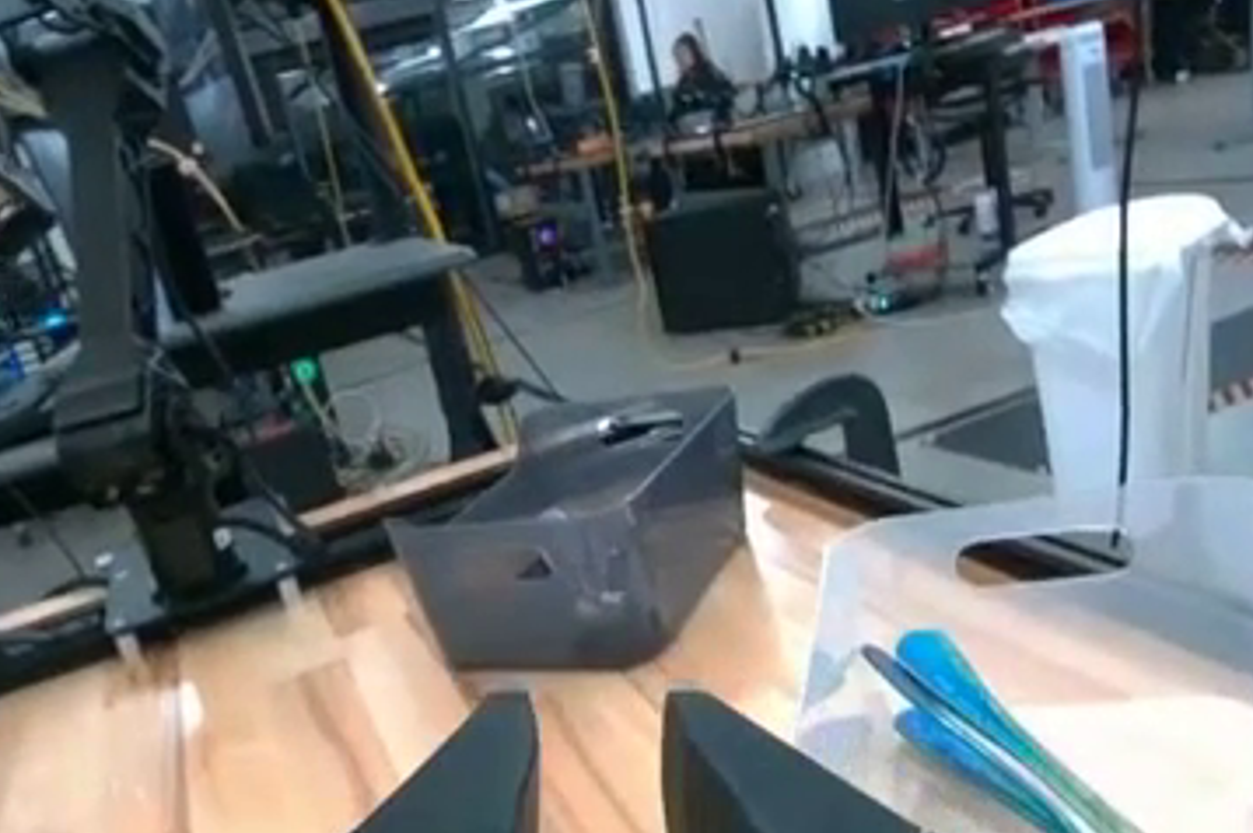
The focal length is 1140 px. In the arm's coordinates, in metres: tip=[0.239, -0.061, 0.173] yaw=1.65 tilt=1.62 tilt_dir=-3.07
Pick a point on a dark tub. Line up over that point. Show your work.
Dark tub: at (568, 568)
Going straight down, the gripper lands: below the picture
Gap right in the picture ≈ -0.013 m
Gap up in the picture ≈ 0.402 m
Picture right, in the arm's axes = (cos(yaw), sin(yaw)) = (cos(1.65), sin(1.65)) = (-0.079, 0.997)
Picture up, in the arm's axes = (-sin(yaw), cos(yaw)) = (-0.997, -0.079)
Move = gap right * picture right + gap up * picture up = -0.013 * (-0.079, 0.997) + 0.402 * (-0.997, -0.079) = (-0.400, -0.045) m
Goal = tip + move = (0.239, -0.061) + (-0.400, -0.045) = (-0.161, -0.106) m
Distance to move = sqrt((-0.400)^2 + (-0.045)^2) = 0.403 m
Already lined up (within 0.02 m)? 0.403 >= 0.02, so no
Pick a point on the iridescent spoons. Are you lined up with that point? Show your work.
Iridescent spoons: at (988, 743)
Going straight down, the gripper lands: below the picture
Gap right in the picture ≈ 0.113 m
Gap up in the picture ≈ 0.240 m
Picture right, in the arm's axes = (cos(yaw), sin(yaw)) = (cos(1.65), sin(1.65)) = (-0.079, 0.997)
Picture up, in the arm's axes = (-sin(yaw), cos(yaw)) = (-0.997, -0.079)
Move = gap right * picture right + gap up * picture up = 0.113 * (-0.079, 0.997) + 0.240 * (-0.997, -0.079) = (-0.248, 0.094) m
Goal = tip + move = (0.239, -0.061) + (-0.248, 0.094) = (-0.009, 0.033) m
Distance to move = sqrt((-0.248)^2 + 0.094^2) = 0.265 m
Lined up (within 0.02 m)? 0.265 >= 0.02, so no
